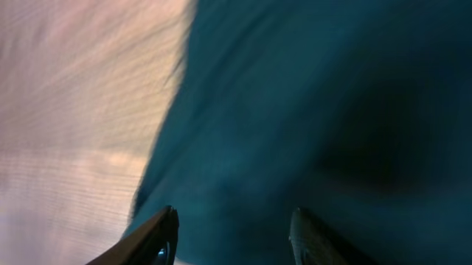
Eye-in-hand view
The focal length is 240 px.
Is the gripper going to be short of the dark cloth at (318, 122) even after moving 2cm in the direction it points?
yes

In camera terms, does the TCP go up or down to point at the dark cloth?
up

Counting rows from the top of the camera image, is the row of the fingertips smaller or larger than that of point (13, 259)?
smaller

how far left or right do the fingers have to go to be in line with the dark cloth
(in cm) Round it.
right: 4cm

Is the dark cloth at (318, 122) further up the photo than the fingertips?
yes

